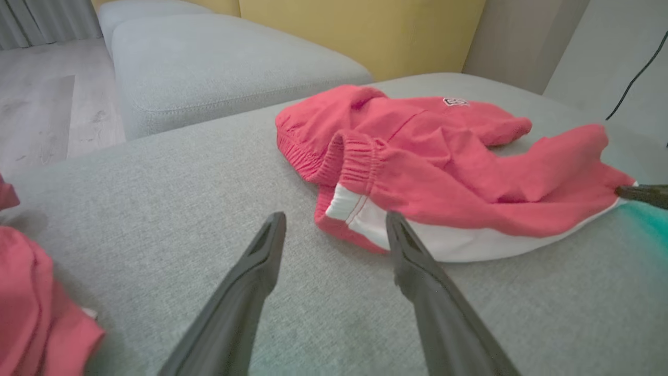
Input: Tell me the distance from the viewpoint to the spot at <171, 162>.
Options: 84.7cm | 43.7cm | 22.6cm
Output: 22.6cm
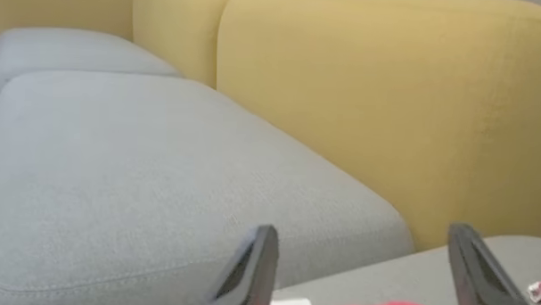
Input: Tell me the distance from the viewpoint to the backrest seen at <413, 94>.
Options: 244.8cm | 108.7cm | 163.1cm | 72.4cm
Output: 72.4cm
